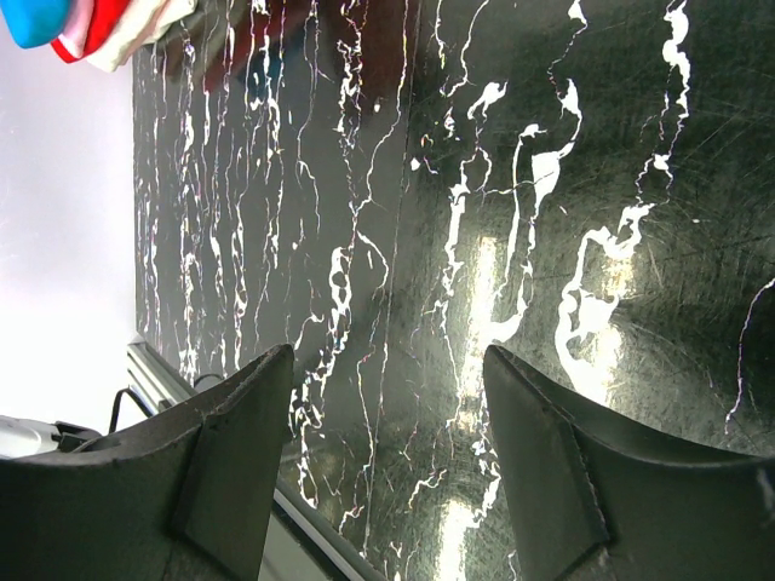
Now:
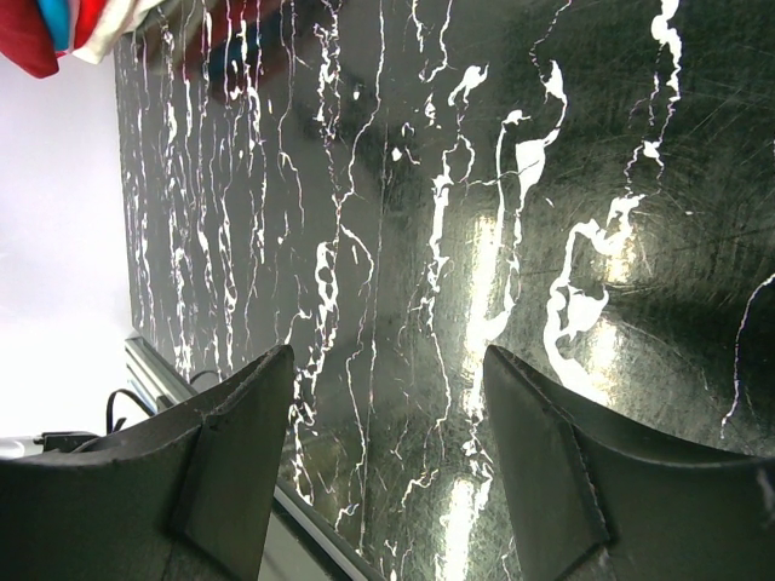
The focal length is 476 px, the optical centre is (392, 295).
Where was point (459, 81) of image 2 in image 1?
[478, 96]
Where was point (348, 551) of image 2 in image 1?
[349, 554]
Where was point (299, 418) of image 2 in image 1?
[306, 420]
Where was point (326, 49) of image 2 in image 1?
[348, 64]
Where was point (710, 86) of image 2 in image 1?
[716, 105]
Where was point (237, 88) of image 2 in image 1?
[258, 100]
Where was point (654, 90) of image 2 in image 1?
[664, 107]
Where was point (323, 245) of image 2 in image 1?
[338, 250]
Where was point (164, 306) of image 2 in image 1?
[170, 311]
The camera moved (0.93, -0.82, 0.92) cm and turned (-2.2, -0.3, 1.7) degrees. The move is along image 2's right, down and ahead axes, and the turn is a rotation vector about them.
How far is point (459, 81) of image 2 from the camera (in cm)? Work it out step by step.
Same point in image 1: (478, 96)
Lens distortion: small
Corrected for the turn = (478, 96) rotated by (2.2, 0.3, -1.7) degrees = (476, 71)
Parallax in x = 476 - 459 = 17 px
Pixels from centre = 476 - 392 = 84 px
Depth = (focal length * move right - pixels from centre * move ahead) / parallax = (476 * 0.93 - 84 * 0.92) / 17 = (442.68 - 77.28) / 17 = 365.4 / 17 = 21.5 cm
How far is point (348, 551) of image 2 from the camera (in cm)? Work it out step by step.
Same point in image 1: (349, 554)
Lens distortion: small
Corrected for the turn = (349, 554) rotated by (2.2, 0.3, -1.7) degrees = (360, 532)
Parallax in y = 532 - 551 = -19 px
Pixels from centre = 532 - 295 = 237 px
Depth = (focal length * move down - pixels from centre * move ahead) / parallax = (476 * (-0.82) - 237 * 0.92) / (-19) = (-390.32 - 218.04) / (-19) = -608.36 / (-19) = 32.0 cm
